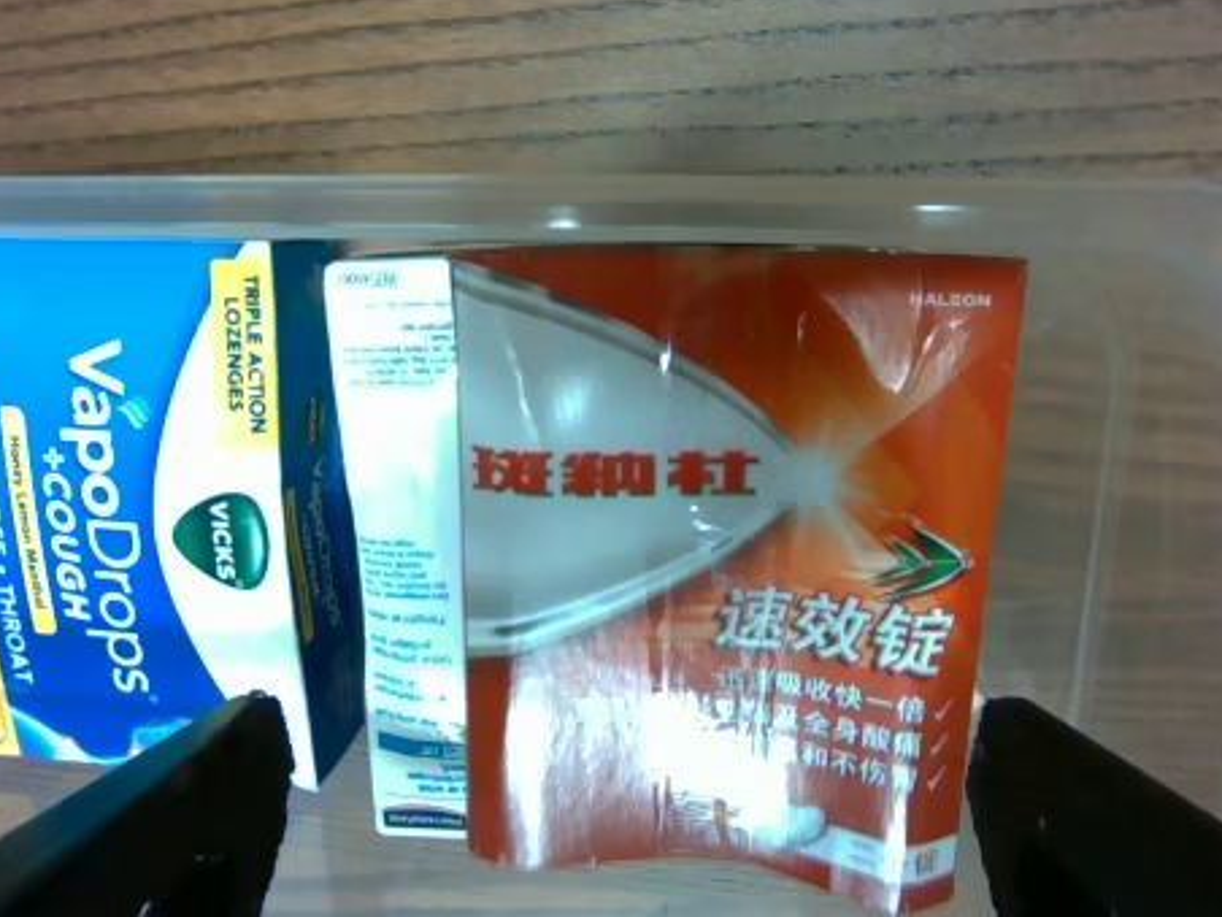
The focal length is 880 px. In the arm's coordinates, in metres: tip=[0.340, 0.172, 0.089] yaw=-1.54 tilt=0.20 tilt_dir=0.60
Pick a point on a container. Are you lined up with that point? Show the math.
Container: pixel (1199, 385)
Going straight down, the gripper lands at: (668, 472)
Offset right in the image ≈ 0.104 m
Offset up in the image ≈ 0.022 m
Image right, in the arm's axes = (cos(yaw), sin(yaw)) = (cos(-1.54), sin(-1.54)) = (0.031, -1.000)
Image up, in the arm's axes = (-sin(yaw), cos(yaw)) = (1.000, 0.031)
Move = offset right × image right + offset up × image up = 0.104 × (0.031, -1.000) + 0.022 × (1.000, 0.031) = (0.025, -0.103) m
New position = tip + move = (0.340, 0.172) + (0.025, -0.103) = (0.365, 0.069) m
Length of the move = √(0.025² + (-0.103)²) = 0.106 m
Lined up (within 0.02 m)? 0.106 ≥ 0.02, so no
